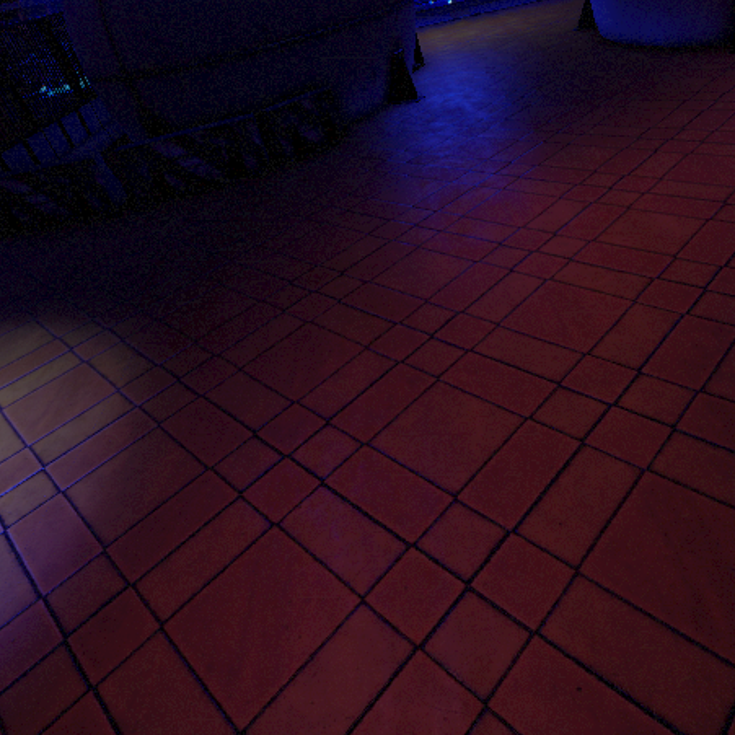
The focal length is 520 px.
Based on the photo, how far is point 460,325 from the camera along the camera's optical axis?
16.2ft

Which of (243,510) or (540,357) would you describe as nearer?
(243,510)

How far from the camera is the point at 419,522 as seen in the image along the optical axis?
334 centimetres

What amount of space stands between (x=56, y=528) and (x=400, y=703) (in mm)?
2948

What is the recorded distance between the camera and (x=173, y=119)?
1098 cm

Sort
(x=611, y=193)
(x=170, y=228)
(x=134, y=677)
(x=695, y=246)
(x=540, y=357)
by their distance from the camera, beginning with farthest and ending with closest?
1. (x=170, y=228)
2. (x=611, y=193)
3. (x=695, y=246)
4. (x=540, y=357)
5. (x=134, y=677)

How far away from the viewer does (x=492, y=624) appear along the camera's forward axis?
2721mm

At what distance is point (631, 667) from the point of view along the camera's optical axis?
2402 millimetres

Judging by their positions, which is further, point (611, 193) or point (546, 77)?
point (546, 77)

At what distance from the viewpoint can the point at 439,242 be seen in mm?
6346

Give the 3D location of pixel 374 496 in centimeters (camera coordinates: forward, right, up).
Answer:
(359, 6, -90)

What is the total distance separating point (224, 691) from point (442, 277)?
4265mm

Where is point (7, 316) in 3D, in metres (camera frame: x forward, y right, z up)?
(7.30, -4.71, 0.64)

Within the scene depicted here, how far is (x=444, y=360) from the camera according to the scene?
15.0 ft

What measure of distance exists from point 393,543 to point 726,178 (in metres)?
6.02

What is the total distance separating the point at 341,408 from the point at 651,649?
274 cm

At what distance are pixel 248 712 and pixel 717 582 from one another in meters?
2.57

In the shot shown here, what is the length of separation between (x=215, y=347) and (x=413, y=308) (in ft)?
6.84

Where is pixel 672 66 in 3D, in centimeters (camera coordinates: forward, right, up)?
(1001, 596, 584)

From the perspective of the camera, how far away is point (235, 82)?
10.2 m

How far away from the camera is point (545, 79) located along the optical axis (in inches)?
438

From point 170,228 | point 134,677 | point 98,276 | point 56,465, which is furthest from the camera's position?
point 170,228

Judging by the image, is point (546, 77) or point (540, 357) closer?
point (540, 357)
